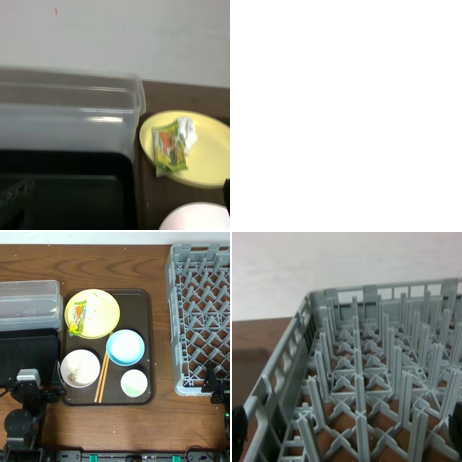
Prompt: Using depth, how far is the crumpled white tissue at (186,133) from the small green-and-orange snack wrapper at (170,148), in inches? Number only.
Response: 2.0

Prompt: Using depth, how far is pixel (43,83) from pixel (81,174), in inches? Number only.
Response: 11.0

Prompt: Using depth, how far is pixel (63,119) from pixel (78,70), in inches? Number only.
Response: 8.9

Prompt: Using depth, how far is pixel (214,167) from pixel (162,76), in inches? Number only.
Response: 13.4

